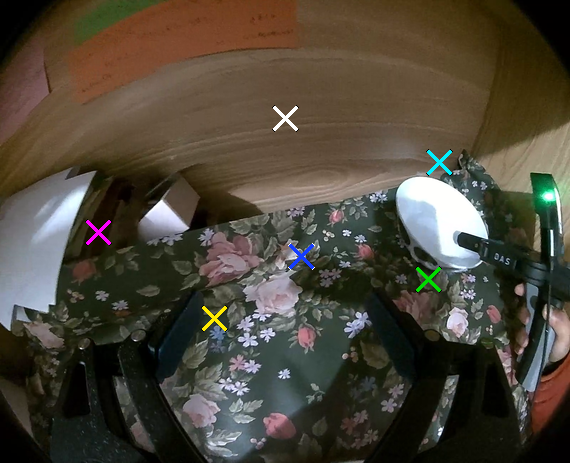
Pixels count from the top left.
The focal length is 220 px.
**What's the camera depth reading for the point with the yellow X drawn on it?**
18.9 cm.

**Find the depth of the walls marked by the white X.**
18.7 cm.

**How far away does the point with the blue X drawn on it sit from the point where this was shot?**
24.8 cm.

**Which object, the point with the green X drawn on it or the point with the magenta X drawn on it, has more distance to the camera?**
The point with the green X drawn on it.

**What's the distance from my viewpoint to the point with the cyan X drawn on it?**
27.2 cm.

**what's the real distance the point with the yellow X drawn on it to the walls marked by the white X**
20.2 cm.

